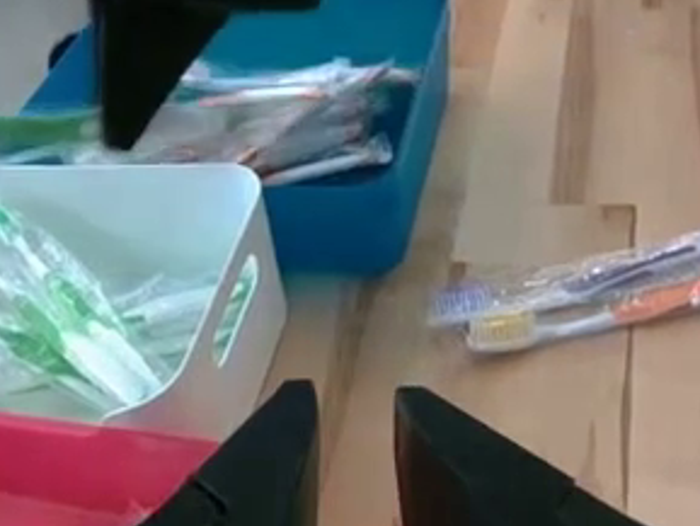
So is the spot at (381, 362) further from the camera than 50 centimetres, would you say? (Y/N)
N

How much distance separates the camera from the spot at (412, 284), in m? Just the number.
0.403

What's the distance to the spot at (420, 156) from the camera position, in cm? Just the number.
42.5

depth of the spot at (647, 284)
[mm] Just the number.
374

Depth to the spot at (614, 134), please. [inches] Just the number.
17.7

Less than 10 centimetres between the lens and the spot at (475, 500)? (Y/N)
Y

